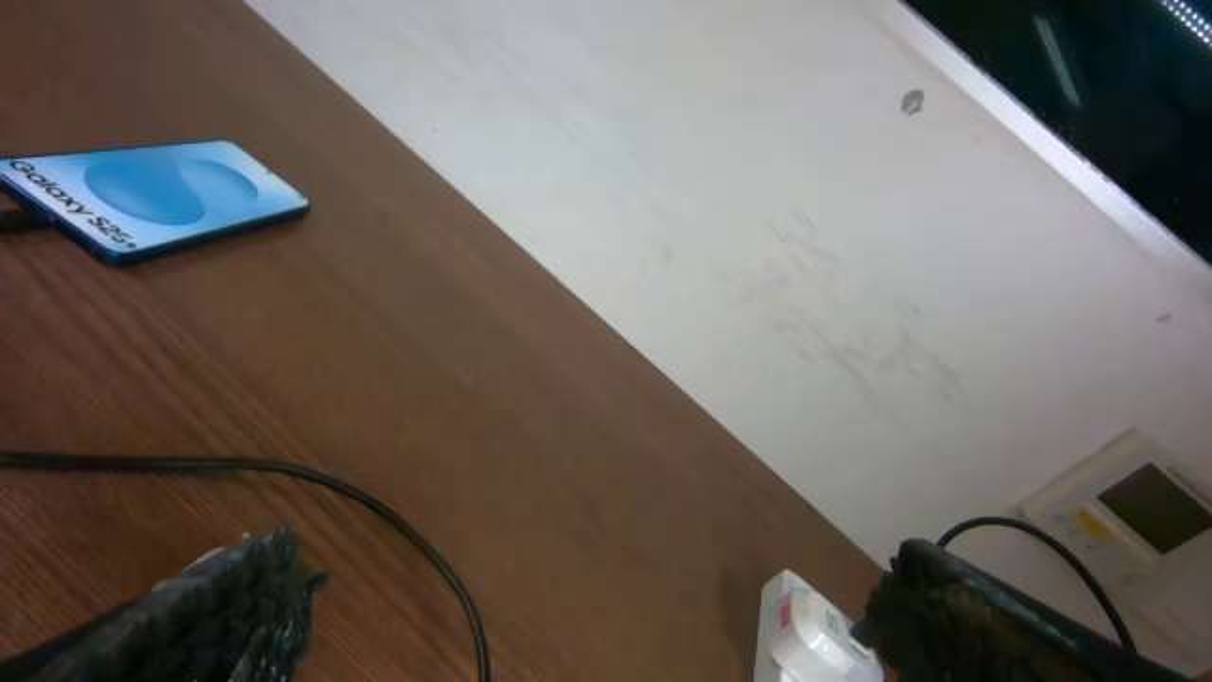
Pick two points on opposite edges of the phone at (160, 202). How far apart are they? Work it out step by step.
Actual size ≈ 15.4 cm
Opposite edges: (44, 213), (297, 191)
Size in pixels = sqrt((297 - 44)^2 + (213 - 191)^2) = 254 px
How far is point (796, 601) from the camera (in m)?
0.378
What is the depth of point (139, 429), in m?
0.250
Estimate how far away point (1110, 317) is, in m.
0.530
